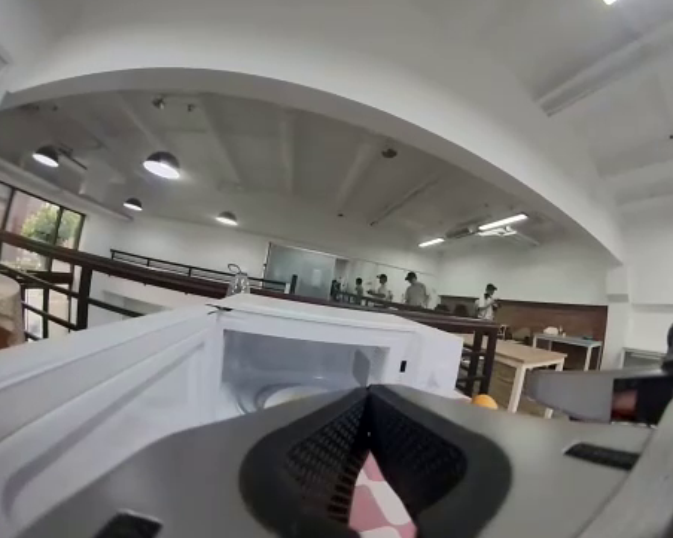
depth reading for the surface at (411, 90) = 1.2 m
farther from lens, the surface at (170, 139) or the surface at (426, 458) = The surface at (170, 139)
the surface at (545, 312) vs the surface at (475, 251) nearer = The surface at (545, 312)
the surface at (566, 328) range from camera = 2.9 m
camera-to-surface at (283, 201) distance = 4.5 m
